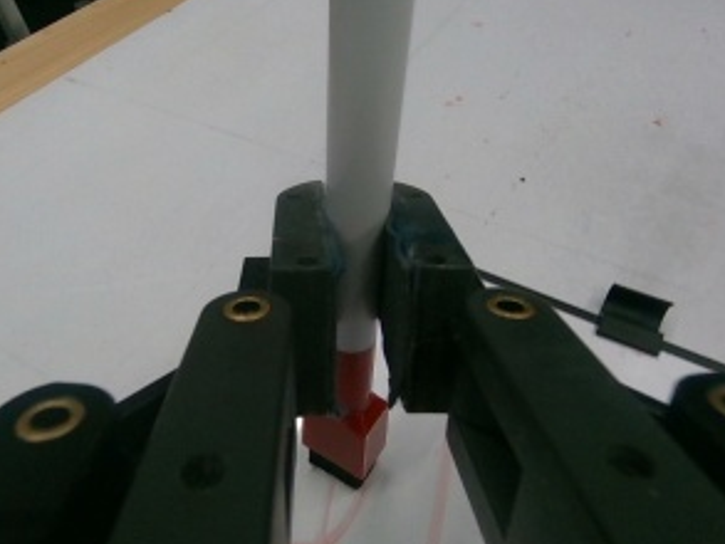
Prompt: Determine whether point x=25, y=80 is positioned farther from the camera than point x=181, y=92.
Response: Yes.

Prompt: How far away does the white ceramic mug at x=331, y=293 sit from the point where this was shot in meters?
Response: White ceramic mug not visible.

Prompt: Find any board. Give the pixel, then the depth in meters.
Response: x=392, y=515, 0.124 m

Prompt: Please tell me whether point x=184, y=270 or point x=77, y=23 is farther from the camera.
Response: point x=77, y=23

